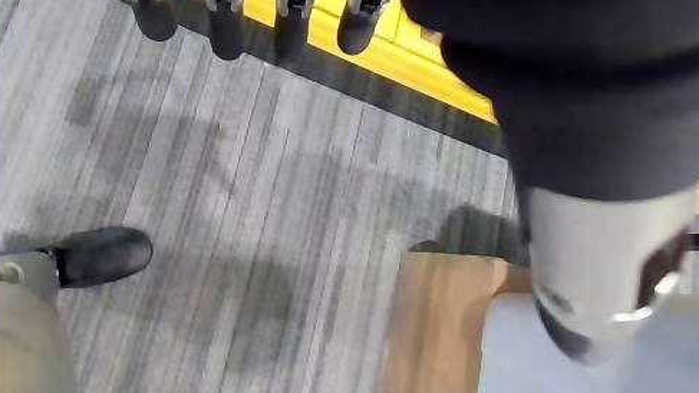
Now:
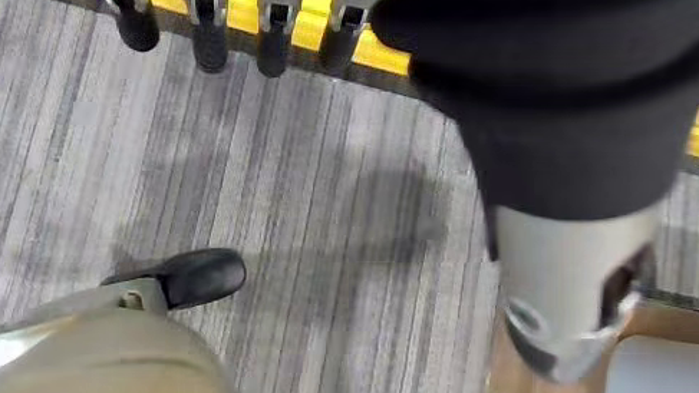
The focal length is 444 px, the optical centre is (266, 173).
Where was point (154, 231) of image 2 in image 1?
[69, 190]
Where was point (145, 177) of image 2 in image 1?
[67, 132]
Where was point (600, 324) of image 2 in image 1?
on the gripper
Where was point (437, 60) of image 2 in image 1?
on the gripper
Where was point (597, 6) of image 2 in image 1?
on the gripper
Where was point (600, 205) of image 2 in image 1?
on the gripper
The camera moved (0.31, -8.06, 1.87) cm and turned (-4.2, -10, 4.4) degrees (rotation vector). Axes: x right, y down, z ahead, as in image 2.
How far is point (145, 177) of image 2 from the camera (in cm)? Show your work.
In image 1: (67, 132)
Lens distortion: small
Corrected for the turn = (67, 132) rotated by (4.2, 10, -4.4) degrees = (149, 114)
Parallax in y = 114 − 177 = -63 px
Pixels from centre = 114 − 173 = -59 px
Depth = (focal length × move down − pixels from centre × move ahead) / parallax = (444 × (-8.06) − (-59) × 1.87) / (-63) = (-3578.64 − (-110.33)) / (-63) = -3468.31 / (-63) = 55.1 cm
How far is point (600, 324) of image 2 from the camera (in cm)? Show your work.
In image 1: it moves with the camera, so can't triangulate
Estimated depth ≈ 8.0 cm
